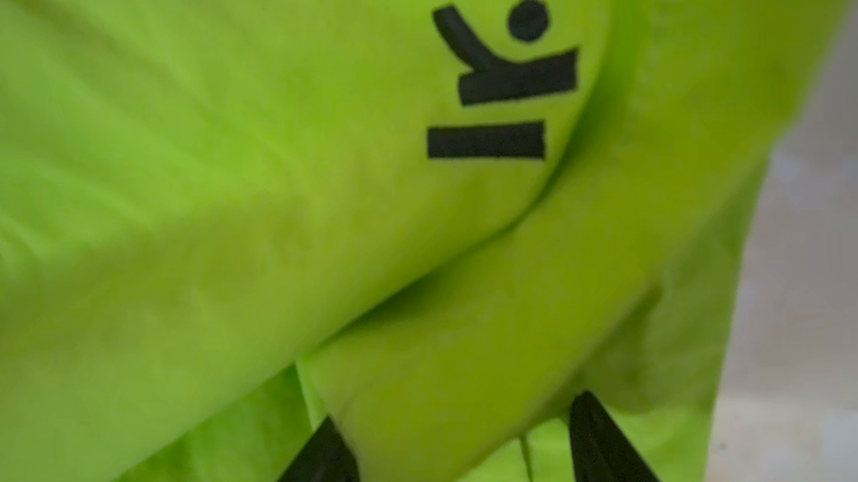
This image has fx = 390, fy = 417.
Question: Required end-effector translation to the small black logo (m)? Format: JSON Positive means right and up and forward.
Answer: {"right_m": 0.010, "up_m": 0.068, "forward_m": 0.031}

